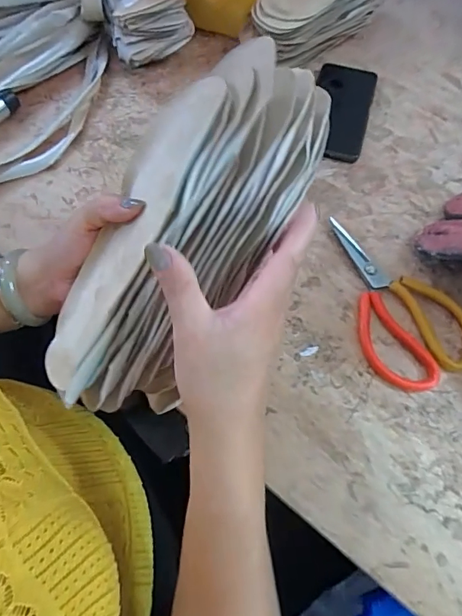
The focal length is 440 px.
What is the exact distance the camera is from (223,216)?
298 mm

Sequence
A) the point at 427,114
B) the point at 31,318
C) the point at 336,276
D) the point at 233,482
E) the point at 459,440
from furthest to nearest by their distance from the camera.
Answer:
1. the point at 427,114
2. the point at 336,276
3. the point at 459,440
4. the point at 31,318
5. the point at 233,482

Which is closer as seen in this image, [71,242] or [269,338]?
[269,338]

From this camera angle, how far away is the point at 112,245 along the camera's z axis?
336 mm

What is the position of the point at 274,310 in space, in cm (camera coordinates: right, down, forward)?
(2.5, 0.0, 26.7)

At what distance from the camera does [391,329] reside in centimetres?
46.0

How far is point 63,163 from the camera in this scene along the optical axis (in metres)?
0.52

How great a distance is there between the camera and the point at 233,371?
257mm

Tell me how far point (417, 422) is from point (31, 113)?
579mm

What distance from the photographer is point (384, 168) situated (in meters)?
0.54

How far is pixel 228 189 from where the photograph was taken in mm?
289

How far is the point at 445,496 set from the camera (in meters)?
0.41

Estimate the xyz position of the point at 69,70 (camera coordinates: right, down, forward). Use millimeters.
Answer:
(-230, -339, 583)

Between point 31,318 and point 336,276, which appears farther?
point 336,276

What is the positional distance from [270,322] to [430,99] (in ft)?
1.67

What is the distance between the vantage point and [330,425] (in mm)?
421

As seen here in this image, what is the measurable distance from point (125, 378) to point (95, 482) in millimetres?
116

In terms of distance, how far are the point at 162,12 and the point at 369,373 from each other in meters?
0.51

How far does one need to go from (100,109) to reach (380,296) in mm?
425

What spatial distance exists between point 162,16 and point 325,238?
0.37 m

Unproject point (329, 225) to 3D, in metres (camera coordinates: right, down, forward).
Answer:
(0.110, -0.096, 0.503)

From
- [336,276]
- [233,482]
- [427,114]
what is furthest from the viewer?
[427,114]

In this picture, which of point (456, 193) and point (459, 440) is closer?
point (459, 440)
